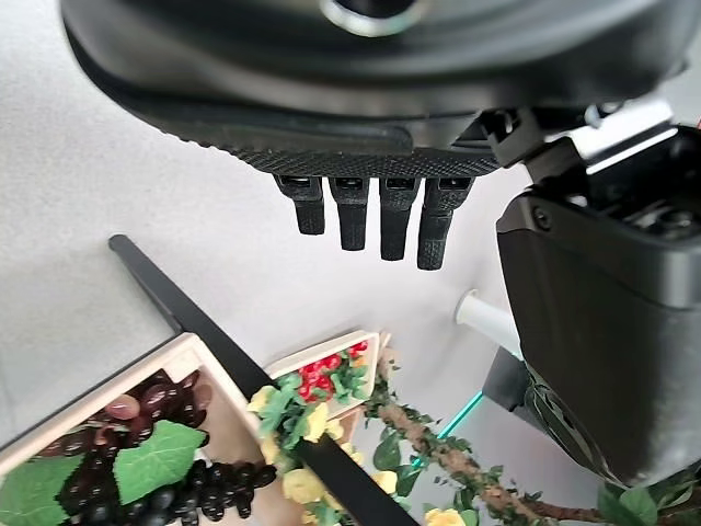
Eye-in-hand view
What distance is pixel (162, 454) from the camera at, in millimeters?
288 millimeters
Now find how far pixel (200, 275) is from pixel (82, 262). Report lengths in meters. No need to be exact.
0.20 meters
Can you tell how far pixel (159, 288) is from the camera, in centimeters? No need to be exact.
46 centimeters
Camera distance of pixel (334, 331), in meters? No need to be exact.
1.10 meters
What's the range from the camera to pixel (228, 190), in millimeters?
672 millimeters
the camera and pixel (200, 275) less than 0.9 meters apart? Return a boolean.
true
